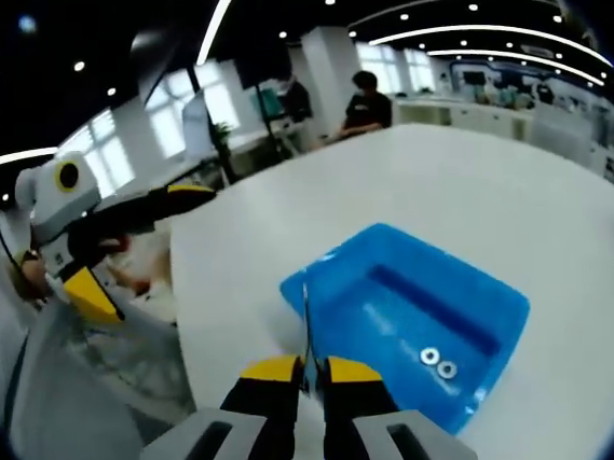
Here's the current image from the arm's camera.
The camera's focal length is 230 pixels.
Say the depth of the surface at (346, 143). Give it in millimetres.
Around 813 millimetres
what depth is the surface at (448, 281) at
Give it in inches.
Around 6 inches
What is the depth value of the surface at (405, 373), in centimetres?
Around 14 centimetres
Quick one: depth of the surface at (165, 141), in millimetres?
Around 2938 millimetres
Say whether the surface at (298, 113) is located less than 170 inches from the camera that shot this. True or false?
True
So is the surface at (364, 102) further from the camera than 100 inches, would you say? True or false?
False
